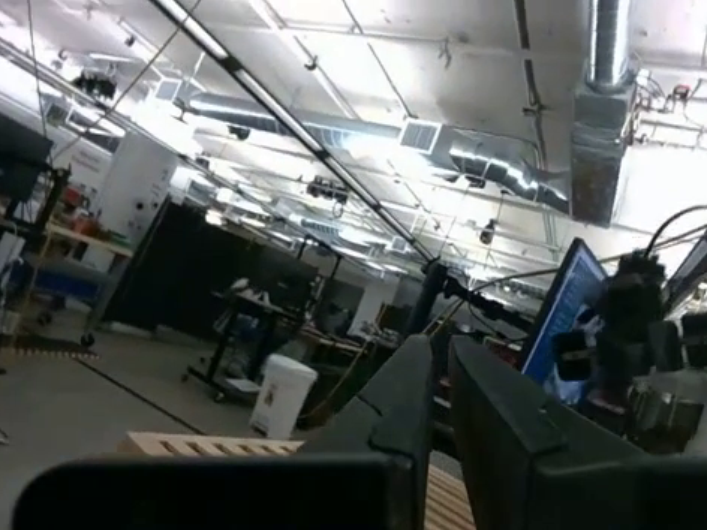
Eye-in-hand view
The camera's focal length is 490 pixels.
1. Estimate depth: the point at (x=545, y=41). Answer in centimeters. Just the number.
279.7
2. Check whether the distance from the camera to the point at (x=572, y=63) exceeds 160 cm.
yes
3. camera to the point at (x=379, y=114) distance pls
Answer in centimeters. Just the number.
424.6
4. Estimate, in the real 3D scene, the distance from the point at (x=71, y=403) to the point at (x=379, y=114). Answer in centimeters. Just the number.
315.6
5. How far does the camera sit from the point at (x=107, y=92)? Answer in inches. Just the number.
209.6
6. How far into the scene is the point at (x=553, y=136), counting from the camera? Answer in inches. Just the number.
140.4
